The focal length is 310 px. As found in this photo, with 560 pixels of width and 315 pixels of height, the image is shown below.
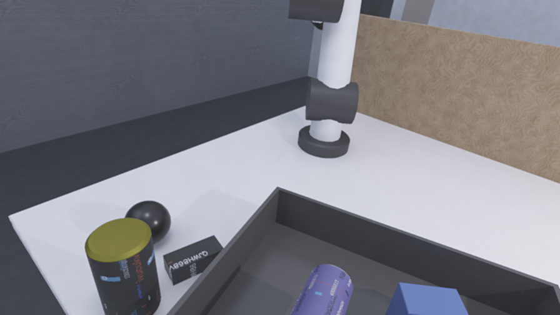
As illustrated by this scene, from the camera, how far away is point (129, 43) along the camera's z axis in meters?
2.518

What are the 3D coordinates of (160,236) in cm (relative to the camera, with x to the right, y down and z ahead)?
(-17.9, 11.9, 47.2)

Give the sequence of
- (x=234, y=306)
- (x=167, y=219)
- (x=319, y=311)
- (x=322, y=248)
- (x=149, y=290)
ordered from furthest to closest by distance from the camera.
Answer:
(x=322, y=248)
(x=167, y=219)
(x=234, y=306)
(x=149, y=290)
(x=319, y=311)

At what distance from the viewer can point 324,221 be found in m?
0.513

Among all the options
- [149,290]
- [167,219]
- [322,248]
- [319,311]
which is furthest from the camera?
[322,248]

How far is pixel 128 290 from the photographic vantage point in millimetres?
347

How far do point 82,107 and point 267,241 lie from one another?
250.8 cm

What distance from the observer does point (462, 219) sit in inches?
24.44

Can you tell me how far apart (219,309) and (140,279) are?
0.113m

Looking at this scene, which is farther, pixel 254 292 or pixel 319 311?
pixel 254 292

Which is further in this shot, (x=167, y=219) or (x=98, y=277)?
(x=167, y=219)

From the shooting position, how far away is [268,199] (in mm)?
501

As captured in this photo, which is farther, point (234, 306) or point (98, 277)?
point (234, 306)

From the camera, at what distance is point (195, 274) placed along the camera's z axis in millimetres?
451

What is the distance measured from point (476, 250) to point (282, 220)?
1.123 ft

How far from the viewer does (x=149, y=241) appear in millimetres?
348

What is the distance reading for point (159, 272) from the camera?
45.3 cm

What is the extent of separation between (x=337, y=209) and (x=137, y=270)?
0.291m

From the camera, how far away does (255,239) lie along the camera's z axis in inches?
19.32

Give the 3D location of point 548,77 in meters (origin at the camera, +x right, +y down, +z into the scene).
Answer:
(0.619, -0.185, 0.726)

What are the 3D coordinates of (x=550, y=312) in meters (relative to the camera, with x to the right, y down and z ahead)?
(0.335, 0.192, 0.390)

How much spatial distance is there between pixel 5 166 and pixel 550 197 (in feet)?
8.982

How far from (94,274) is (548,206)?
86.0 centimetres
